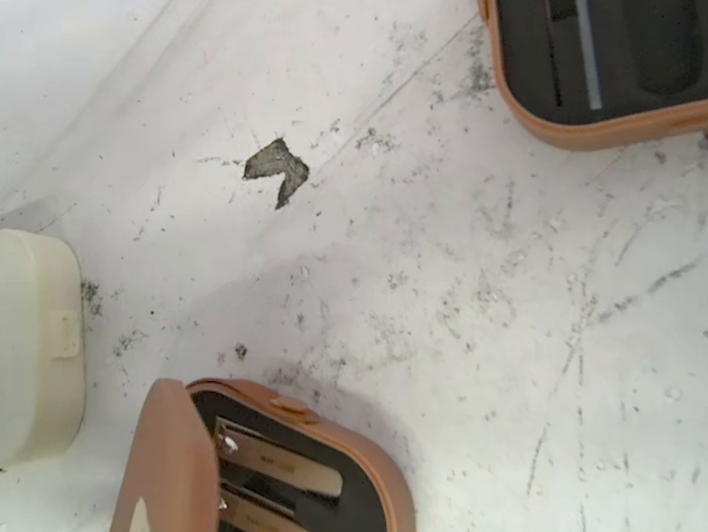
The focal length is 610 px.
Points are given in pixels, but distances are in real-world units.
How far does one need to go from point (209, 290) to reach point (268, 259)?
0.106 ft

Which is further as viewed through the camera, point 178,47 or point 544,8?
point 178,47

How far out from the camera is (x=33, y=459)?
0.283 metres

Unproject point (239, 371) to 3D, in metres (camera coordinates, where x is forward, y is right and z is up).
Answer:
(0.255, -0.049, -0.041)

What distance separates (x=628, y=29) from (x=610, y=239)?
0.061 metres

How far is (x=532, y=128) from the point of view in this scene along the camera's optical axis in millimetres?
195

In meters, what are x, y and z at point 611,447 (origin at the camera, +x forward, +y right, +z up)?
(0.194, 0.077, -0.051)

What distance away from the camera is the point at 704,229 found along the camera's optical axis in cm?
19.0

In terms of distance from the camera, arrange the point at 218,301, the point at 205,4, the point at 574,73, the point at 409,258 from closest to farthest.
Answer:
the point at 574,73 → the point at 409,258 → the point at 218,301 → the point at 205,4

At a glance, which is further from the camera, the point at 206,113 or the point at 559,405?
the point at 206,113

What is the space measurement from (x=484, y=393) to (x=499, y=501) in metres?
0.032

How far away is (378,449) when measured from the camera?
0.722 ft

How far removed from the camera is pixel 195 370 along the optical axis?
0.264 metres

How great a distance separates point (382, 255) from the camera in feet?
0.763

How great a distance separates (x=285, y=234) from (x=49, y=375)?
129 mm

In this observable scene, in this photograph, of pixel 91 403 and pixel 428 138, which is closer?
pixel 428 138

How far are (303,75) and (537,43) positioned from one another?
3.93 inches

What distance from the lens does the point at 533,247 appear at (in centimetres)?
21.0

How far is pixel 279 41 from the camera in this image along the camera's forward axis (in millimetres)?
264

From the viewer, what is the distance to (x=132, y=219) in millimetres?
291

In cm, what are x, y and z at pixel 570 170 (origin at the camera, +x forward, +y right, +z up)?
(20.8, 7.1, 3.0)

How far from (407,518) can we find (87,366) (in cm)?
17.3

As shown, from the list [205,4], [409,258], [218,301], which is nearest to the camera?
[409,258]
